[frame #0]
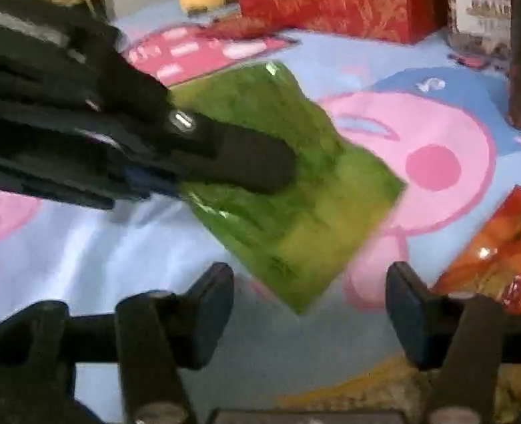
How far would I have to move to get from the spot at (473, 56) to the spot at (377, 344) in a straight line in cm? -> 26.3 cm.
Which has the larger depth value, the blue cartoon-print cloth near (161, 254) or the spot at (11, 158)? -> The blue cartoon-print cloth near (161, 254).
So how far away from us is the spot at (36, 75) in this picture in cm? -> 10.6 cm.
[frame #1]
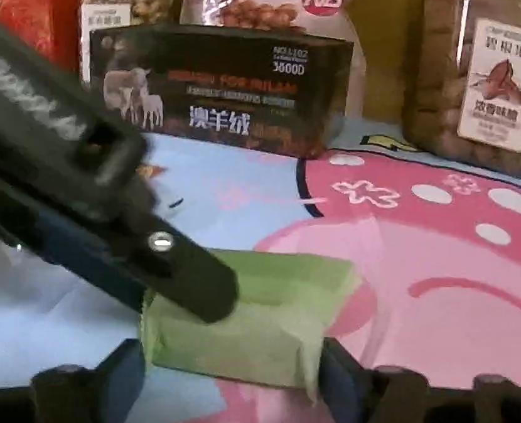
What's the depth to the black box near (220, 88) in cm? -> 33.5 cm.
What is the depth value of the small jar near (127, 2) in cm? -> 44.1 cm.
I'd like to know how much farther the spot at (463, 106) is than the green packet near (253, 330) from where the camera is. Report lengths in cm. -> 21.3 cm.
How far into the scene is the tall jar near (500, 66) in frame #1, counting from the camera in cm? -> 31.8 cm.
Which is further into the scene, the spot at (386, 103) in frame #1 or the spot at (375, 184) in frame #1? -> The spot at (386, 103) in frame #1.
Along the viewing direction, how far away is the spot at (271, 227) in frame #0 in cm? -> 14.7 cm.
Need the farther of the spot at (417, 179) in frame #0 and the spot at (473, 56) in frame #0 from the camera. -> The spot at (473, 56) in frame #0.
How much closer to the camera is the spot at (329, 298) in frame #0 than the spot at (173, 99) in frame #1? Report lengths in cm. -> 17.4 cm.
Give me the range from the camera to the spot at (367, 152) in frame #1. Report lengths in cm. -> 36.0 cm.
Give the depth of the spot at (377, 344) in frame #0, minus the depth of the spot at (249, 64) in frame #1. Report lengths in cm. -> -16.5 cm.
